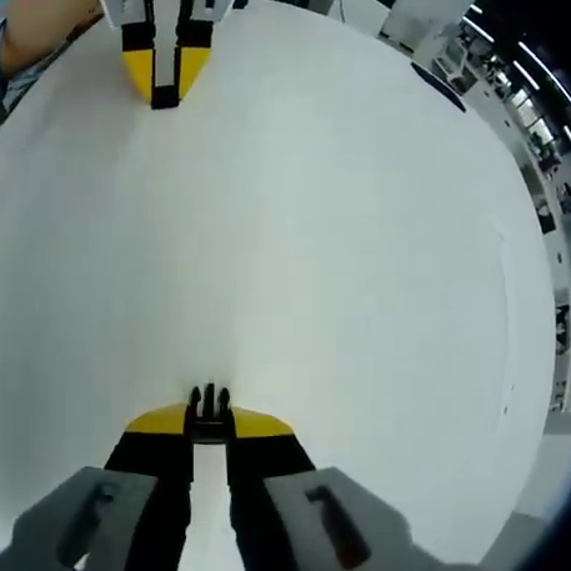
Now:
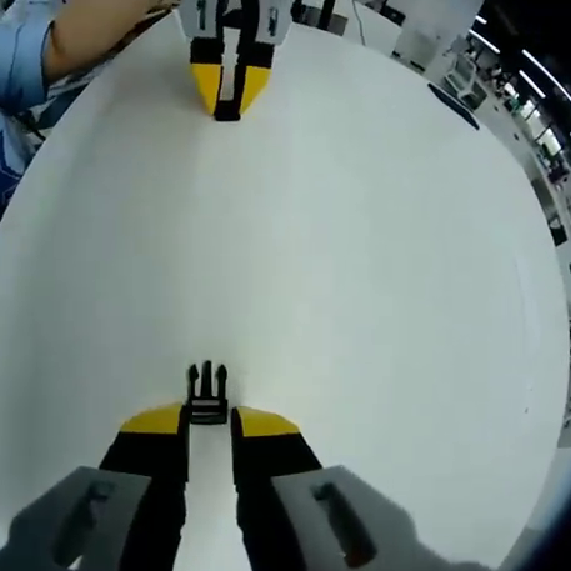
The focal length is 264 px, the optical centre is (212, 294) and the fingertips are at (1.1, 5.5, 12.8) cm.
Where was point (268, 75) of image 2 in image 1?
[207, 55]
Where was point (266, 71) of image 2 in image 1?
[205, 51]
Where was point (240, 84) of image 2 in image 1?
[178, 67]
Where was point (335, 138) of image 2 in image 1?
[292, 116]
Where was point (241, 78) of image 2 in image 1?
[179, 60]
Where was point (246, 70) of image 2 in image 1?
[182, 52]
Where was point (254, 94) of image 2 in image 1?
[193, 76]
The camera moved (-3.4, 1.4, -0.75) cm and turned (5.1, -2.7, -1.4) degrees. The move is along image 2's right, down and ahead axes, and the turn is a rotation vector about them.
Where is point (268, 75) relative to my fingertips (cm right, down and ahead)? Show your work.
Same point in image 1: (207, 55)
Lens distortion: too large to triangulate
Depth by eye ≈ 14.3 cm
Right of the camera ≈ 4.1 cm
Down from the camera ≈ -16.3 cm
Offset = (right, down, depth) - fingertips = (4.1, -16.3, 14.3) - (1.1, 5.5, 12.8) = (3.0, -21.8, 1.5) cm
Would the fingertips close on that exact spot? no
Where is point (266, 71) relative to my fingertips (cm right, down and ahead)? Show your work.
Same point in image 1: (205, 51)
Lens distortion: too large to triangulate
Depth by eye ≈ 13.9 cm
Right of the camera ≈ 4.0 cm
Down from the camera ≈ -16.4 cm
Offset = (right, down, depth) - fingertips = (4.0, -16.4, 13.9) - (1.1, 5.5, 12.8) = (2.9, -21.9, 1.1) cm
Would the fingertips close on that exact spot? no
